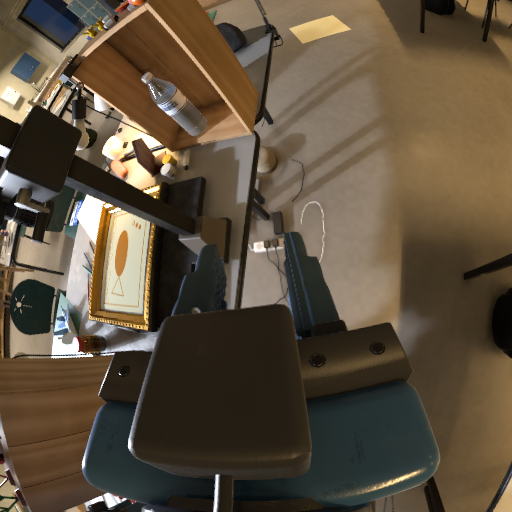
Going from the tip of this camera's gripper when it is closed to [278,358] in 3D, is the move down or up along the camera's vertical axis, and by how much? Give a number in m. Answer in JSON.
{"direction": "down", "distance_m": 0.018}

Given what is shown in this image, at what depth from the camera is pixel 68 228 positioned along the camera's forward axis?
1660 mm

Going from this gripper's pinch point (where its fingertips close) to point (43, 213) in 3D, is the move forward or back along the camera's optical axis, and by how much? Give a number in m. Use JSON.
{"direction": "forward", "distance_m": 0.085}

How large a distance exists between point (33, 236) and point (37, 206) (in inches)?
1.53

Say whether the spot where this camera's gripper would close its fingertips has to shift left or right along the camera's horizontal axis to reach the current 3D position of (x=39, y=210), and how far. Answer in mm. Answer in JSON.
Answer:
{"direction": "left", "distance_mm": 278}

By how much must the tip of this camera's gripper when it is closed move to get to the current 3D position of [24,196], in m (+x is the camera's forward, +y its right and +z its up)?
(0.055, -0.285, 0.074)

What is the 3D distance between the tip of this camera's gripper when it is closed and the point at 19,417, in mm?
503

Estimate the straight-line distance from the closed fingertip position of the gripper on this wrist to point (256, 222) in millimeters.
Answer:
1353

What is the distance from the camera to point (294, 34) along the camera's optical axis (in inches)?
69.66

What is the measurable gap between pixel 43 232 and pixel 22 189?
0.211 ft

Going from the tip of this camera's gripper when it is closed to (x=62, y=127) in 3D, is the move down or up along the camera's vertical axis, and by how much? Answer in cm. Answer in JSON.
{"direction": "up", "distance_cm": 16.9}

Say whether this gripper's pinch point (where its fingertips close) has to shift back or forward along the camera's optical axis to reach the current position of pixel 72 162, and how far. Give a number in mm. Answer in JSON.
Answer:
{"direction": "forward", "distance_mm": 110}

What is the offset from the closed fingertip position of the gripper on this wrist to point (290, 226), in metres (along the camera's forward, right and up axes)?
(1.248, 0.196, 0.167)

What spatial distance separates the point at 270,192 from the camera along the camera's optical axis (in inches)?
59.09

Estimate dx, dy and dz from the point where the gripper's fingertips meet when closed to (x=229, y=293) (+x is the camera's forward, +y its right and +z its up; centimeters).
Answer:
(48.1, -6.6, -9.5)

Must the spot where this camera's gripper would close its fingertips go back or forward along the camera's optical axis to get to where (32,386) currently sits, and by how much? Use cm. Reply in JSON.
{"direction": "forward", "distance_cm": 13.4}

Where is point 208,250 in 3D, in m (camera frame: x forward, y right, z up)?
(0.145, -0.028, 0.003)

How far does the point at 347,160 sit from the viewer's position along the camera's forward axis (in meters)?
1.346

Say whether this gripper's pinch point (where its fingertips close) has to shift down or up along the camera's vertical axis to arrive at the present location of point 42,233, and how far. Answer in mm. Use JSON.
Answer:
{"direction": "up", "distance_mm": 30}
